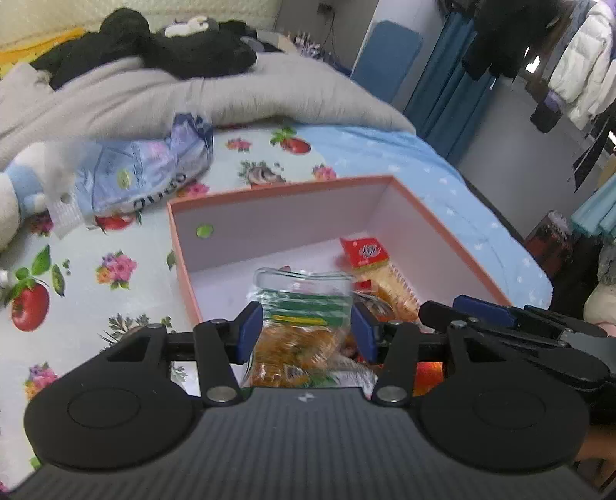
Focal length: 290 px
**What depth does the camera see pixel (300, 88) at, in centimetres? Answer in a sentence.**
Seen from the camera, pixel (300, 88) lies at a depth of 66.1 cm.

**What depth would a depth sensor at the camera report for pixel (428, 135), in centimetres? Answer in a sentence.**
The distance between the lens and pixel (428, 135) is 211.3 cm.

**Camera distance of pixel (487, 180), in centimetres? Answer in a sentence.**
From the viewpoint of this photo, pixel (487, 180) is 196.2 cm away.

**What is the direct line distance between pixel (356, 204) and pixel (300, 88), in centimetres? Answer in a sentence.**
The distance from pixel (356, 204) to pixel (300, 88) is 43.6 cm.

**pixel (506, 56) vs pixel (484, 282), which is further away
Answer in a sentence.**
Seen from the camera, of pixel (506, 56) and pixel (484, 282) the further one is pixel (506, 56).

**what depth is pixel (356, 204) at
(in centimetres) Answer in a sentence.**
The z-distance from the camera to pixel (356, 204) is 39.9 cm.

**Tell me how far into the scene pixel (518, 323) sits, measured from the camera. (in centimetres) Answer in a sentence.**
Pixel (518, 323) lies at roughly 17.3 cm from the camera.

